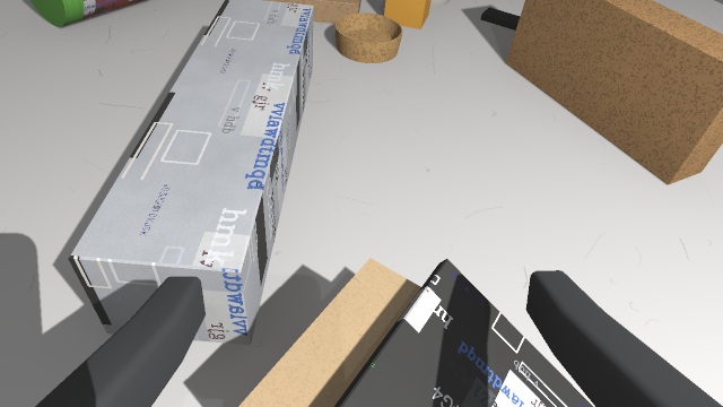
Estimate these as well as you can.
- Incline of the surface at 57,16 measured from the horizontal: 90 deg
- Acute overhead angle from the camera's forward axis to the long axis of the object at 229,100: 2 deg
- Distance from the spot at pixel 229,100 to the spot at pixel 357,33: 20 centimetres
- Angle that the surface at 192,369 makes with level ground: 0 deg
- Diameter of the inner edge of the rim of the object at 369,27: 5 centimetres
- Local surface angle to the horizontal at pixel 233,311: 90 deg
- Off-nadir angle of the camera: 46 deg
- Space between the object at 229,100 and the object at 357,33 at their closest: 3 centimetres
